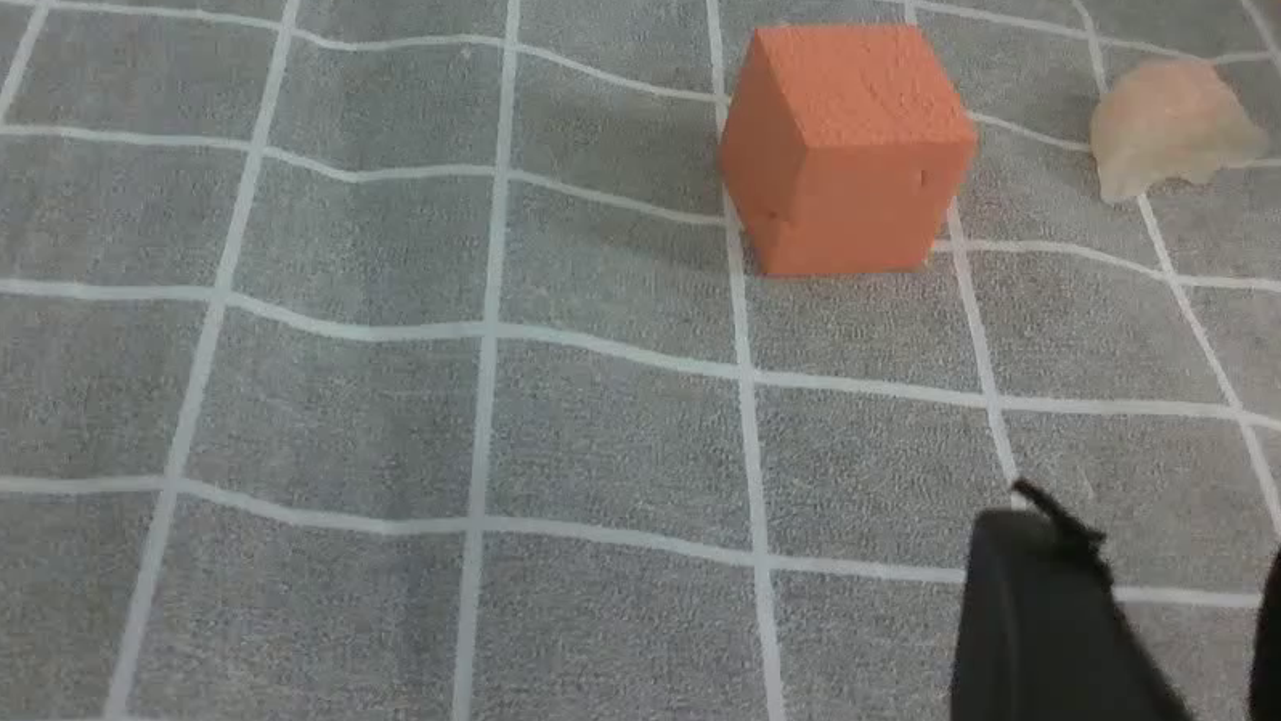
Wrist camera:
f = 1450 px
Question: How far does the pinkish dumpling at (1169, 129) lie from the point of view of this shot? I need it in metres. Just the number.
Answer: 0.324

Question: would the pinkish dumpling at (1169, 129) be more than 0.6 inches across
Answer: Yes.

